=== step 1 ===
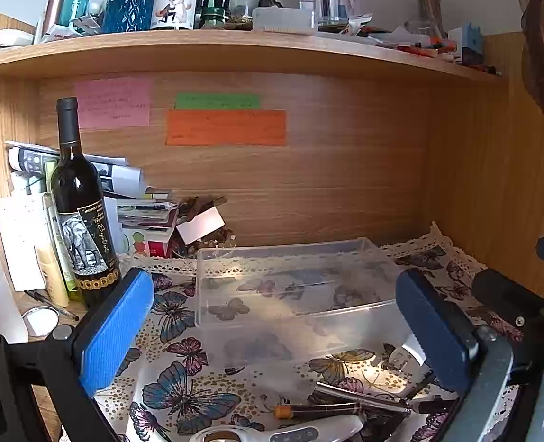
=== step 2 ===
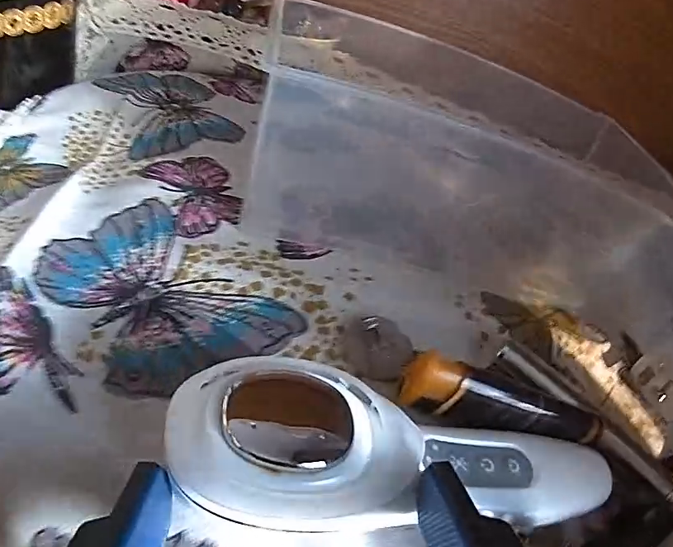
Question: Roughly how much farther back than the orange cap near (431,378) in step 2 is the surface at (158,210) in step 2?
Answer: 52 mm

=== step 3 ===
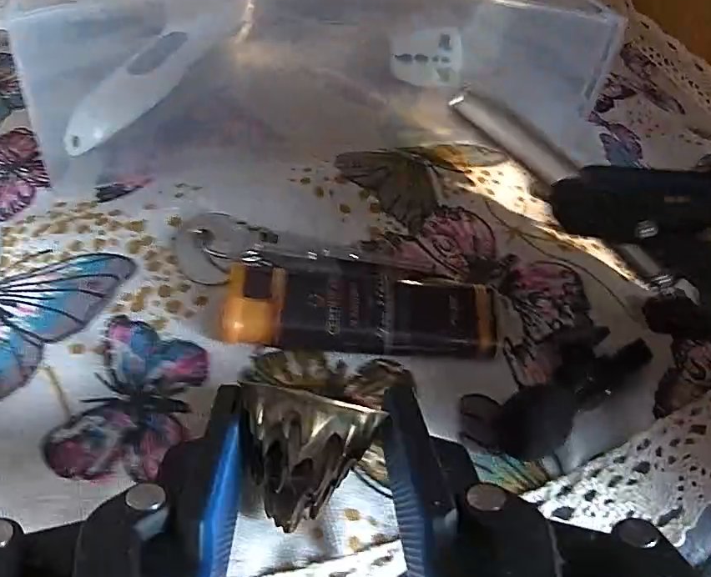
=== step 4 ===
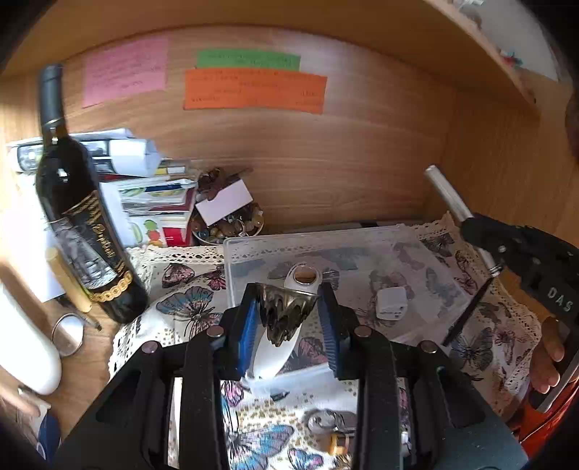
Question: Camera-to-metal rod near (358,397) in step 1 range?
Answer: 239 mm

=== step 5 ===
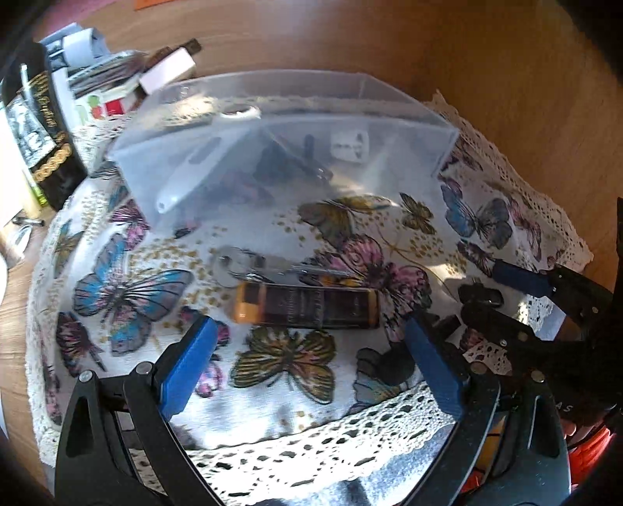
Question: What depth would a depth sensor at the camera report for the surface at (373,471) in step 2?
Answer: 100 mm

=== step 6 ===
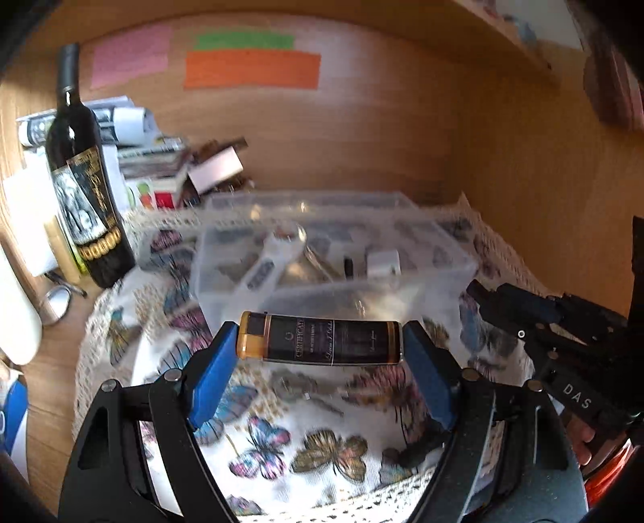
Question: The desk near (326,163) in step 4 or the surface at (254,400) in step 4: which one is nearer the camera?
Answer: the surface at (254,400) in step 4

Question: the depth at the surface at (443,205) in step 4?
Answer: 416 mm

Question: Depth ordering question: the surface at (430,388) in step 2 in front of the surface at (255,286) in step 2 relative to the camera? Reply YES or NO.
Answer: YES

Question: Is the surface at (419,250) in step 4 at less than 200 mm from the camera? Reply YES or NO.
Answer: NO

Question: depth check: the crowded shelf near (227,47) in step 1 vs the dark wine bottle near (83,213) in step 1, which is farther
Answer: the dark wine bottle

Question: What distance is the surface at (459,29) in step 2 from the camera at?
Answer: 416 mm

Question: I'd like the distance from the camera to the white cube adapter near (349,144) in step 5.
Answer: 146 mm

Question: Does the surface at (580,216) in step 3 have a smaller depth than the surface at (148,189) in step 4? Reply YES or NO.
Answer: YES

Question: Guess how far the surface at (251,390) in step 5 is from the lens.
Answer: 101 mm

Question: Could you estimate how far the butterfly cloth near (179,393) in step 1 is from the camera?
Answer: 249 mm

